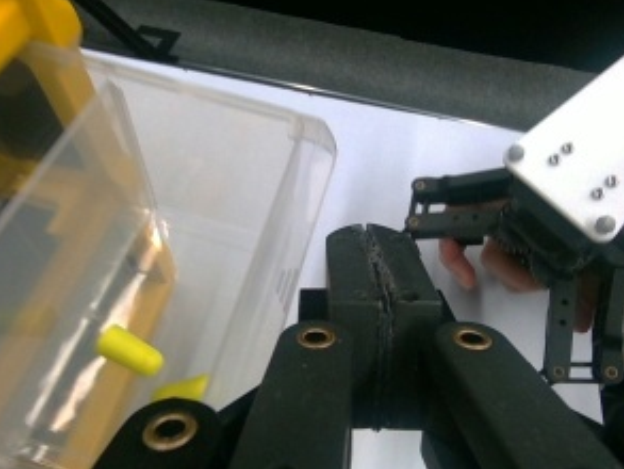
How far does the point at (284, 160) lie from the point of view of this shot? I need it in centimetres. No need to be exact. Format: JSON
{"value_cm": 17}
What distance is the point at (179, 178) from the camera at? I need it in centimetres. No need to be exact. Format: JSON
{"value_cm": 20}
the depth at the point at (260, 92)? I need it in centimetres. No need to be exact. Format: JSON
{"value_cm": 44}
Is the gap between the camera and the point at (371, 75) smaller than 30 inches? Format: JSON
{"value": false}
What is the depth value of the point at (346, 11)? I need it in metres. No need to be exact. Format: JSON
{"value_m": 1.36}
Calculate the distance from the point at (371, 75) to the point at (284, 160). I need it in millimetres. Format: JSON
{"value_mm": 1264}
